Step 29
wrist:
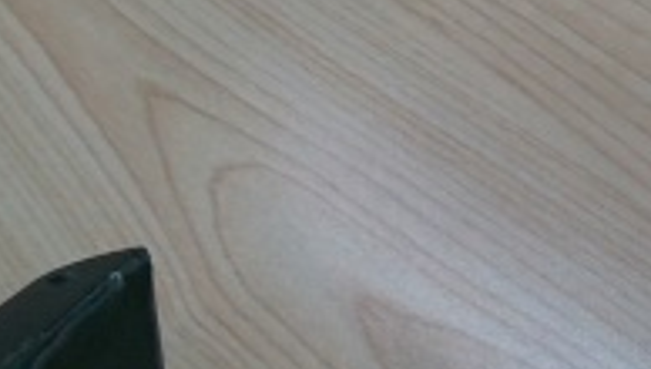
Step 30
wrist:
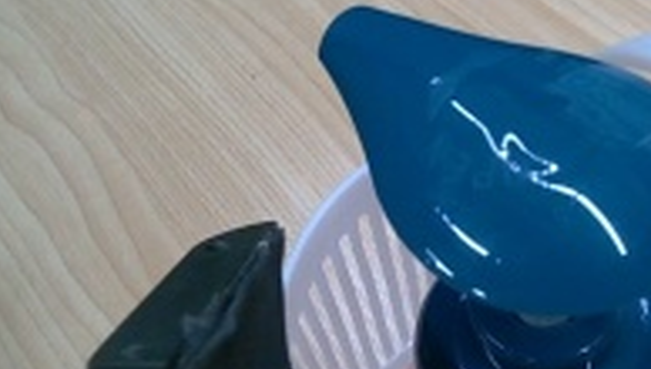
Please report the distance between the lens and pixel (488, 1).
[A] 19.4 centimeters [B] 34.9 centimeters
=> B
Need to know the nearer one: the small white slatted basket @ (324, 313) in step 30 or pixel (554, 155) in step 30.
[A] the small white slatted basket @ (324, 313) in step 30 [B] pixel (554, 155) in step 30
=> B
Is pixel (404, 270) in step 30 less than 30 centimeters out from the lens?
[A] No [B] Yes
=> B
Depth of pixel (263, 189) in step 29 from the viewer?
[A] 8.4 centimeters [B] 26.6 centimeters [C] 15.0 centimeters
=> C
